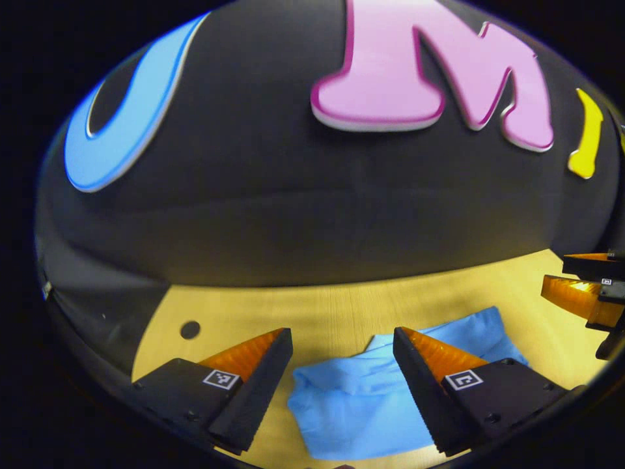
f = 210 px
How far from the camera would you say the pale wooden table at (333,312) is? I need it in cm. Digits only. 34.5
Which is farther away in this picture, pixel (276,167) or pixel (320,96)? pixel (276,167)
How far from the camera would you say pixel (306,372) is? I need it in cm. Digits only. 24.3
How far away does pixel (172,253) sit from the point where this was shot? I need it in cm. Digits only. 28.4
